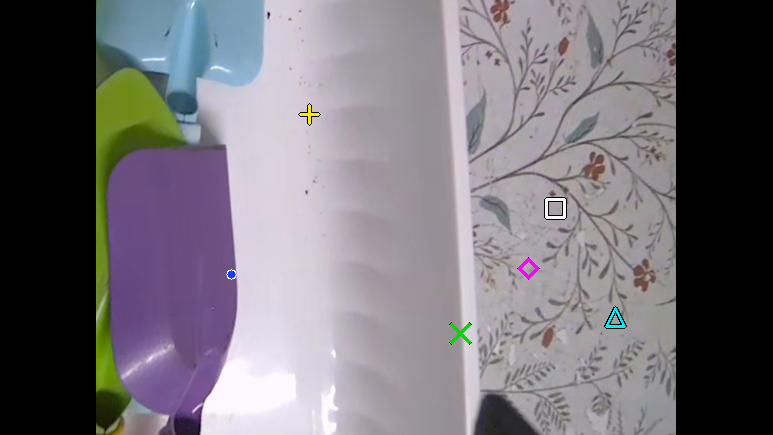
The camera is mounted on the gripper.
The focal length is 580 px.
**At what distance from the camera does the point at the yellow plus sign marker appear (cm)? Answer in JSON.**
{"answer_cm": 25.3}

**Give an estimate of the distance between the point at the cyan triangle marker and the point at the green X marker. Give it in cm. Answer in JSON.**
{"answer_cm": 19.2}

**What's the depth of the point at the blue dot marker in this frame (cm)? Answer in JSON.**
{"answer_cm": 21.9}

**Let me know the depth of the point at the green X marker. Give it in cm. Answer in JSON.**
{"answer_cm": 22.9}

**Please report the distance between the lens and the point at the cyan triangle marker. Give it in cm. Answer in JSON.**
{"answer_cm": 39.1}

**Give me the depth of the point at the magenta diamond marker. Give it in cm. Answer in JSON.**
{"answer_cm": 34.7}

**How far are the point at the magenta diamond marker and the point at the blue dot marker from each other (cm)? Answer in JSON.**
{"answer_cm": 18.4}

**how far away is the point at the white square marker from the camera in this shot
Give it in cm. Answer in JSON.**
{"answer_cm": 35.2}

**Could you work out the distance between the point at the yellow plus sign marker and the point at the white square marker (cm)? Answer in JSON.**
{"answer_cm": 16.1}

